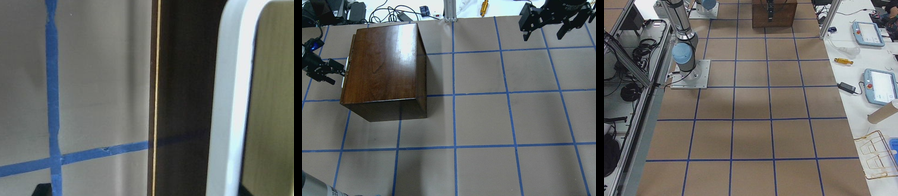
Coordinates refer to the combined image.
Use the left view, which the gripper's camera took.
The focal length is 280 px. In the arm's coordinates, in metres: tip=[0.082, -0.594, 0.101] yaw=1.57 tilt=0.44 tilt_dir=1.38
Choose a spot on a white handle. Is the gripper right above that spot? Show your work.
White handle: pixel (236, 94)
Where the gripper would land: (78, 130)
Error right in the image ≈ 0.037 m
Error up in the image ≈ 0.058 m
Image right, in the arm's axes = (cos(yaw), sin(yaw)) = (cos(1.57), sin(1.57)) = (0.001, 1.000)
Image up, in the arm's axes = (-sin(yaw), cos(yaw)) = (-1.000, 0.001)
Move = error right × image right + error up × image up = 0.037 × (0.001, 1.000) + 0.058 × (-1.000, 0.001) = (-0.058, 0.037) m
New position = tip + move = (0.082, -0.594) + (-0.058, 0.037) = (0.024, -0.557) m
Length of the move = √((-0.058)² + 0.037²) = 0.069 m
Lined up (within 0.02 m)? 0.069 ≥ 0.02, so no
